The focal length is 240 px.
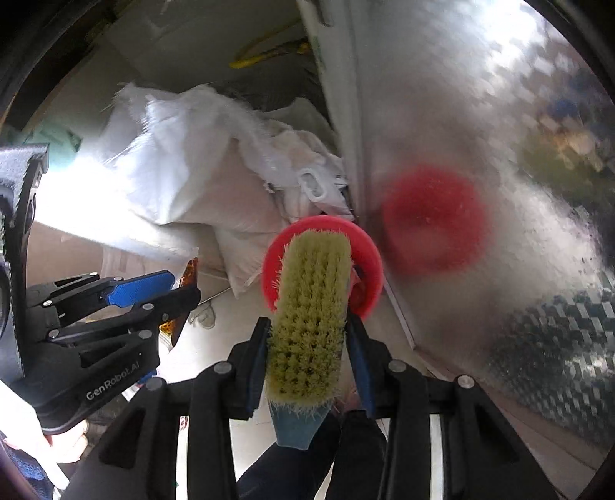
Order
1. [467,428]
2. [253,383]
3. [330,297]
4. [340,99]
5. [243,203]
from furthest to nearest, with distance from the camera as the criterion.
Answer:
[243,203] → [340,99] → [330,297] → [253,383] → [467,428]

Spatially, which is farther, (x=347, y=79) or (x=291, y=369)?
(x=347, y=79)

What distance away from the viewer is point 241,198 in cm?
40.6

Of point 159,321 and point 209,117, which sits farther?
point 209,117

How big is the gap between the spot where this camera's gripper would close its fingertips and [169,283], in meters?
0.11

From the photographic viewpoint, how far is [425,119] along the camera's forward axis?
10.6 cm

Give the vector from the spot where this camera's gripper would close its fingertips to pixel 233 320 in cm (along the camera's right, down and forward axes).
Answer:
(-23.6, 14.4, 55.1)

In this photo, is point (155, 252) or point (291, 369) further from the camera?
point (155, 252)

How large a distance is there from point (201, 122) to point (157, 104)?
0.217ft

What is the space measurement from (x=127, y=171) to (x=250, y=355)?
262 mm

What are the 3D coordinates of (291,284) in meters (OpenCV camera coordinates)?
(-0.008, 0.010, 0.107)

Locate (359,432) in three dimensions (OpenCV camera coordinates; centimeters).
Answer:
(10.9, 36.8, 40.3)

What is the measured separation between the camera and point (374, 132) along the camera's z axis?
18.5 centimetres

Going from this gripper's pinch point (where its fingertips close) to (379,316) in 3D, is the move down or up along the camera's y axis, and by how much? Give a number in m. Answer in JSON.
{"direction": "down", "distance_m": 0.096}

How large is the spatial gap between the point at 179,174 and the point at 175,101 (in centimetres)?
10.1

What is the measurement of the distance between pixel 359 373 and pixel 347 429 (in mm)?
497

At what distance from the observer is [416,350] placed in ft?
1.54

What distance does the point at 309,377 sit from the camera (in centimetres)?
8.9

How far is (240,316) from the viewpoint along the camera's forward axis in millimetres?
677

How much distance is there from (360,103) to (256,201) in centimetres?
31.8

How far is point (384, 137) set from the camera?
174 mm

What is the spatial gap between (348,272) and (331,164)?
0.32 meters

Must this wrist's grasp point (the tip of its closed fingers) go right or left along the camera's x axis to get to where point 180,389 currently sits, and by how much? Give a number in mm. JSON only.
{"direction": "left", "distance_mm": 45}

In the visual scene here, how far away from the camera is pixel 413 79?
0.290 feet

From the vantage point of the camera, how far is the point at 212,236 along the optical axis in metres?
0.55

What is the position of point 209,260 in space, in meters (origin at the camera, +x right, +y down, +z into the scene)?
(-0.226, -0.005, 0.498)

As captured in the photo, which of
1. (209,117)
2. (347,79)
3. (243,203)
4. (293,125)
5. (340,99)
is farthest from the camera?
(243,203)
